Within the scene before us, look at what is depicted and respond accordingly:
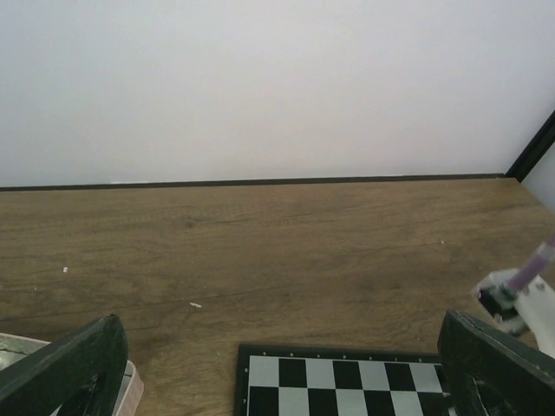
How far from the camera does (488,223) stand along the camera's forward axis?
2.123ft

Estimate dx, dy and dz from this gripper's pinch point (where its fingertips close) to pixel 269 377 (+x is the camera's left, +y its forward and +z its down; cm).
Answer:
(1.4, 27.7, 14.9)

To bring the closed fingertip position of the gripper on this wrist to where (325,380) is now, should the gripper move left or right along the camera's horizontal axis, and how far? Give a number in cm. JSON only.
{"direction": "right", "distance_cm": 4.9}

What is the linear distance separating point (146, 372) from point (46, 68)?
0.418 metres

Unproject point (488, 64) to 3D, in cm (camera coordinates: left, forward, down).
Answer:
(-37.3, 60.4, -26.3)

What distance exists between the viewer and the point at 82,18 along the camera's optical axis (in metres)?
0.427

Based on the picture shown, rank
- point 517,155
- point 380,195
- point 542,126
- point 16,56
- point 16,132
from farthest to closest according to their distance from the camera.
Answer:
point 517,155 → point 542,126 → point 380,195 → point 16,132 → point 16,56

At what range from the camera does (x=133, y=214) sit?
538 millimetres

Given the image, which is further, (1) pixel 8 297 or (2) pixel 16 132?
(2) pixel 16 132

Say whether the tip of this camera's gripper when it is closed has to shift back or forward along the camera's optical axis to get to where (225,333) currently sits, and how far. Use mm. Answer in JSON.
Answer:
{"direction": "forward", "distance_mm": 324}

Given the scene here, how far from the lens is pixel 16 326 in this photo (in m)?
0.388

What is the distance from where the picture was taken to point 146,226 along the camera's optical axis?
1.718 ft

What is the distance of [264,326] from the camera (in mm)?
433

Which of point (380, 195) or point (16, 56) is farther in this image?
point (380, 195)

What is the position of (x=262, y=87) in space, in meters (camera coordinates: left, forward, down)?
(0.030, 0.543, -0.198)

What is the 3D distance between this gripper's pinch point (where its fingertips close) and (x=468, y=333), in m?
0.047

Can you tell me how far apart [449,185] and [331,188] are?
269 millimetres

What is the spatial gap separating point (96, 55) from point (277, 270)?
390mm

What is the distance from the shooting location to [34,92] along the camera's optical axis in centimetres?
47.4

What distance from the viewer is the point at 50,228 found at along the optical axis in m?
0.495

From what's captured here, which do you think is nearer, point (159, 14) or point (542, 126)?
point (159, 14)

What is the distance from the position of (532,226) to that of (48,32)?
2.827 feet

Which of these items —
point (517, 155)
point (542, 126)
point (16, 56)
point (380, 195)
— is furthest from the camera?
point (517, 155)

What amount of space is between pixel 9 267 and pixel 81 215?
11.6 cm

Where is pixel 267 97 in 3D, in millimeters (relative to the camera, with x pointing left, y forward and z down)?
(22, 558, -187)

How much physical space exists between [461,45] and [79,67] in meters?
0.598

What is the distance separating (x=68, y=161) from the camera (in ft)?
1.835
